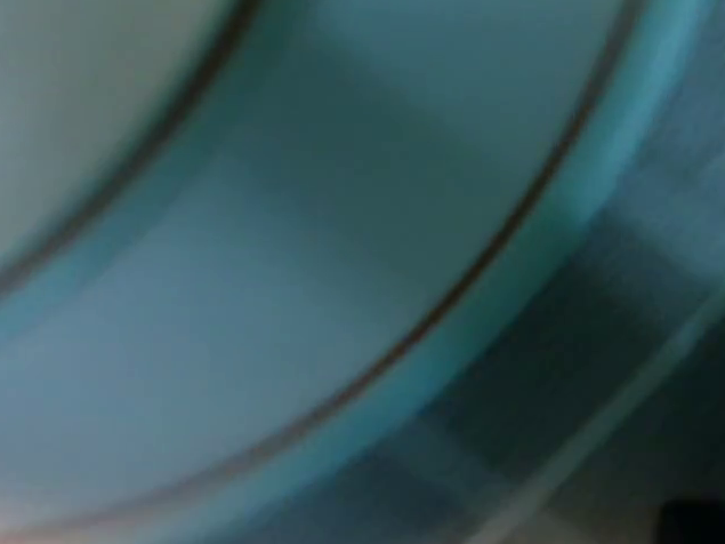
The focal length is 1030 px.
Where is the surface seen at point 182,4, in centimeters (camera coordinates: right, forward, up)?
(-1.7, 10.2, 2.6)

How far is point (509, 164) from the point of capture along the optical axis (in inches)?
3.74

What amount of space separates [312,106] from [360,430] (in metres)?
0.032

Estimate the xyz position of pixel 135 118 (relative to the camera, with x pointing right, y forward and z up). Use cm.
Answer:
(-2.3, 10.5, 1.5)

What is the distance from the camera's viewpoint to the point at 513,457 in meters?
0.118

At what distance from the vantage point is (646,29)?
90 mm

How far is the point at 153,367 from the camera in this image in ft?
0.341

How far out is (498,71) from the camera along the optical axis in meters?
0.095

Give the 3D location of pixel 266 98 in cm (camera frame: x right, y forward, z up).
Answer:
(-0.9, 10.3, 1.7)

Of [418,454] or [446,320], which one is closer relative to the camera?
[446,320]

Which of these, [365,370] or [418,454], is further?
[418,454]

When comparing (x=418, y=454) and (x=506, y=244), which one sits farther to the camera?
(x=418, y=454)

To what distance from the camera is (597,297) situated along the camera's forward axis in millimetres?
112

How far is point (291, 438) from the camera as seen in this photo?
100 millimetres

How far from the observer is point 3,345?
0.354ft

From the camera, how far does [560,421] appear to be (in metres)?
0.117

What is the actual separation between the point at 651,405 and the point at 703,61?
38 millimetres

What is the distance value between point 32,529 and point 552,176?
63 mm

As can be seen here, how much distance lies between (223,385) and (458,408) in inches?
1.16

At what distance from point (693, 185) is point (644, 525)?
40 millimetres

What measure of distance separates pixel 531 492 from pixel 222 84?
5.8cm
